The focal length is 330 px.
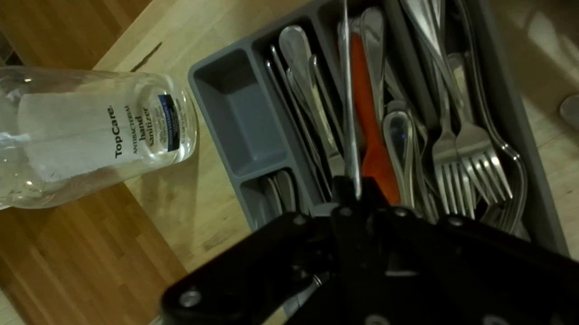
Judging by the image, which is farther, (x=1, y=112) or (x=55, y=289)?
(x=55, y=289)

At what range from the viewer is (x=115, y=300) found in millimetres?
1717

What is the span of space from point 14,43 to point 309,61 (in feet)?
6.27

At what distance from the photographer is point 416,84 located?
283 mm

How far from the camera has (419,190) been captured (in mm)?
297

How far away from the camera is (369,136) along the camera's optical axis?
299 mm

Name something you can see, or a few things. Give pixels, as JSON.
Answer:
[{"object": "knife", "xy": [351, 109]}]

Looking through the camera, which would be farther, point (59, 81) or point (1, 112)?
point (59, 81)

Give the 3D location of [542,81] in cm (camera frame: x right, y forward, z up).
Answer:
(21.0, 27.8, 6.9)

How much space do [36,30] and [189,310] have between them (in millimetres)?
1953

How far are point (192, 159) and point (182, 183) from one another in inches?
1.39

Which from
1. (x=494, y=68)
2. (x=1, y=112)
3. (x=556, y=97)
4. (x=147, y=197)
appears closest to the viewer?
(x=1, y=112)

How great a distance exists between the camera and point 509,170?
0.27 m

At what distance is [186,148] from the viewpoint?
36.1 centimetres

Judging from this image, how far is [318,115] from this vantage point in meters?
0.30

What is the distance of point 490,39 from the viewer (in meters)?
0.25

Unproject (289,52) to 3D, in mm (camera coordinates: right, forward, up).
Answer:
(-2, 291, 98)

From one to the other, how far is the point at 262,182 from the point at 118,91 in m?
0.16
